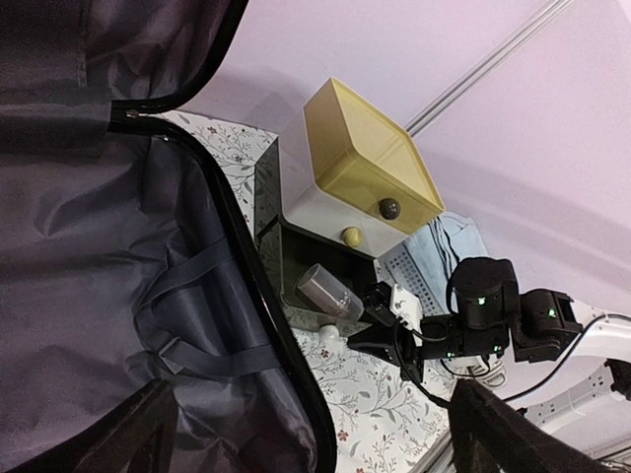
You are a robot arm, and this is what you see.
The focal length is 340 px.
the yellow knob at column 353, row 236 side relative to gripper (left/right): right
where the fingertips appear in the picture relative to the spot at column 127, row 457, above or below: above
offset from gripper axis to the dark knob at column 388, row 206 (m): 0.10 right and 0.07 down
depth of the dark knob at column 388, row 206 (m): 0.43
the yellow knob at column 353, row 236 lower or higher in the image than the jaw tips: higher
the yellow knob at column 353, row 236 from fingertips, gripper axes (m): 0.06 right, 0.12 down and 0.36 forward
